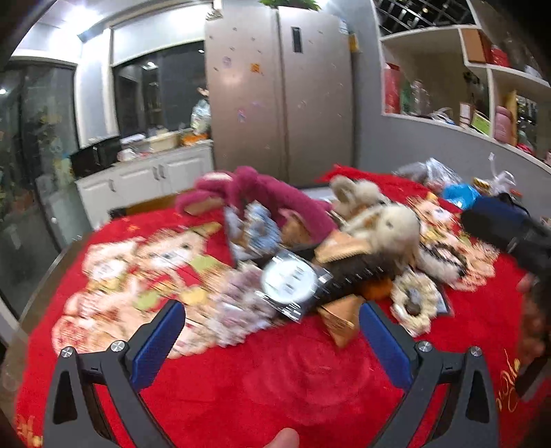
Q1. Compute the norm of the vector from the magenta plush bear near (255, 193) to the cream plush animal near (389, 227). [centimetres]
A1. 18.9

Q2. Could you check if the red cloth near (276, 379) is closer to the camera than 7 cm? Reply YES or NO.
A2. NO

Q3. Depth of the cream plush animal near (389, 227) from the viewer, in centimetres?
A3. 20.2

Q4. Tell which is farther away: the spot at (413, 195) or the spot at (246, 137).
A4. spot at (246, 137)

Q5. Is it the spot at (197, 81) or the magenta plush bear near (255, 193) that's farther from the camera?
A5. spot at (197, 81)

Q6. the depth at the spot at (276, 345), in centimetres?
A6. 18.5

